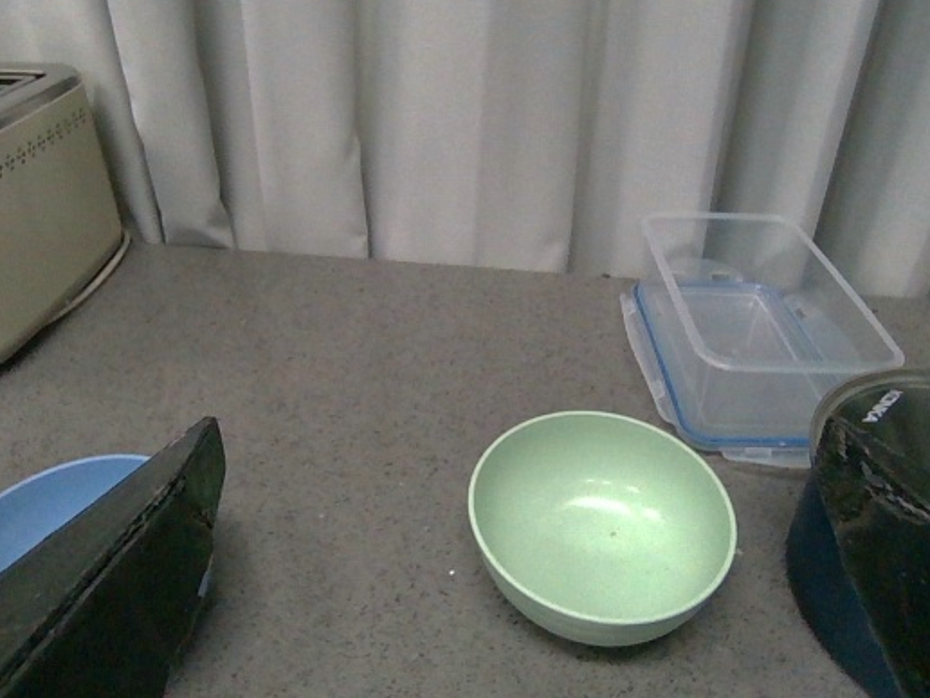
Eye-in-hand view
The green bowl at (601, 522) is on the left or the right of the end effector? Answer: Right.
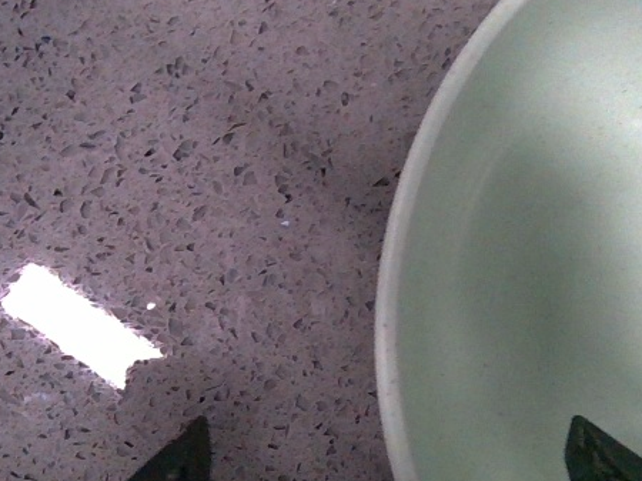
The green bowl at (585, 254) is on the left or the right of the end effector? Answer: Right.
